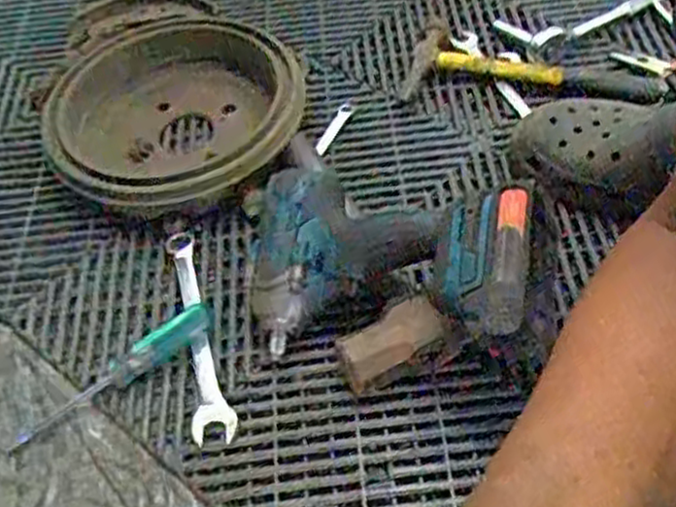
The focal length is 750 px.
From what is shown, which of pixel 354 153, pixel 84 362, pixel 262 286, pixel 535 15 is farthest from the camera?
pixel 535 15

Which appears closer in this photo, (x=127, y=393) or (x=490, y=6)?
(x=127, y=393)

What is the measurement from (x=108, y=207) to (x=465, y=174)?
0.319 m

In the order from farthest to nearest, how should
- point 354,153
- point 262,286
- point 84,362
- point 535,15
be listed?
point 535,15 → point 354,153 → point 84,362 → point 262,286

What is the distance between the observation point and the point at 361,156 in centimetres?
71.3

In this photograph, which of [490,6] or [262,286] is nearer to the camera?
[262,286]

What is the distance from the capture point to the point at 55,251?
0.689m

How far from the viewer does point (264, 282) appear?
0.572 meters

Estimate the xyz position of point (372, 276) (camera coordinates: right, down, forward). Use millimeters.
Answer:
(27, 18, 584)

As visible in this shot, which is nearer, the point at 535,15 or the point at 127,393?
the point at 127,393

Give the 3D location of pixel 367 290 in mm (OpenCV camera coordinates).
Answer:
(23, 29, 587)

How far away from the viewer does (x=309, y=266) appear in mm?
579

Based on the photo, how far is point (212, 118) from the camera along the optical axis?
2.492 ft

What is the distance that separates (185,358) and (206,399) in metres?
0.039

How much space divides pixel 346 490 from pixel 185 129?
1.296 ft

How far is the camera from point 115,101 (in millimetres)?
757

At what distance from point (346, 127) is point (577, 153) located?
227 mm

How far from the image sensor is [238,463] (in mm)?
554

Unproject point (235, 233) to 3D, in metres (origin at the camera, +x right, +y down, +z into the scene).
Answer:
(-0.090, -0.018, 0.676)

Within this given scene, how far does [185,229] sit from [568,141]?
1.123ft

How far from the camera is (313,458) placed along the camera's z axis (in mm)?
550

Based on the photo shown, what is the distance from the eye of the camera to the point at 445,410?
21.87 inches

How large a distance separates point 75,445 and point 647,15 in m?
0.680
